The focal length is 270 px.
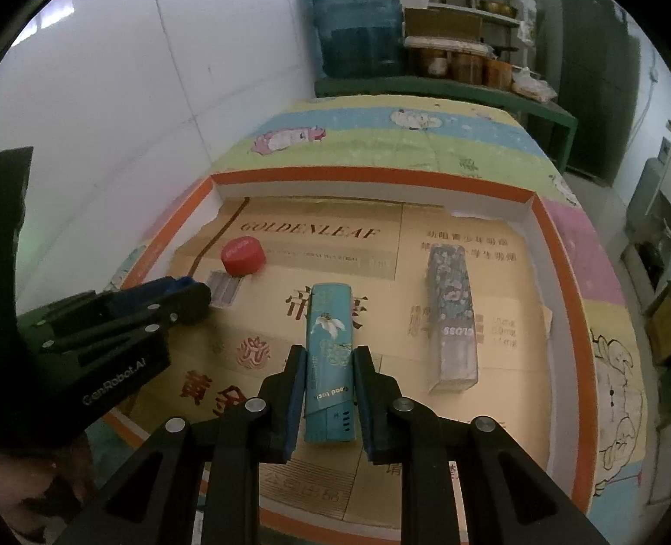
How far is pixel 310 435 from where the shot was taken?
100mm

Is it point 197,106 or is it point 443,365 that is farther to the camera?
point 197,106

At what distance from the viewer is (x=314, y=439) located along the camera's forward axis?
9.8 cm

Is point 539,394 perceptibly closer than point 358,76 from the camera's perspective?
Yes

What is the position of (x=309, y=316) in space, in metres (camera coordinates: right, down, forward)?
(-0.013, 0.022, 0.135)

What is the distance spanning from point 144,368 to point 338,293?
0.101 m

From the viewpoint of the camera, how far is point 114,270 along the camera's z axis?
226mm

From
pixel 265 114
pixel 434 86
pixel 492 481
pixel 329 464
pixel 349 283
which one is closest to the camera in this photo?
pixel 492 481

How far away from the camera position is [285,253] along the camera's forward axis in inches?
7.43

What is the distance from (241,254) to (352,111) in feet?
1.241

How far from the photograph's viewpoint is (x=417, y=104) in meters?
0.425

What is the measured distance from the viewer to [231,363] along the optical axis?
0.456 ft

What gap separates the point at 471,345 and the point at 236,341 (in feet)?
0.420

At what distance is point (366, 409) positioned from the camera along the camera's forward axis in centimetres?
7.5

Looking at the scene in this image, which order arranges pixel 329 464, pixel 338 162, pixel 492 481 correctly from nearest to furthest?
pixel 492 481
pixel 329 464
pixel 338 162

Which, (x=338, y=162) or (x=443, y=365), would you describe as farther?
(x=338, y=162)

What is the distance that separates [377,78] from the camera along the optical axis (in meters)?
0.608

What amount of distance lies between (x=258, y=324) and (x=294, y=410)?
82mm

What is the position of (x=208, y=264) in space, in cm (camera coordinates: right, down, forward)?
(-9.7, -0.7, 18.8)

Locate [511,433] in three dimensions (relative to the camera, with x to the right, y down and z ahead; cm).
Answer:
(9.0, 8.0, 9.5)

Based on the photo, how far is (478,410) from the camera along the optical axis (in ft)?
0.351

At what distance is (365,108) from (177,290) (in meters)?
0.450

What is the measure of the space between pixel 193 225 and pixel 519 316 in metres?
0.270
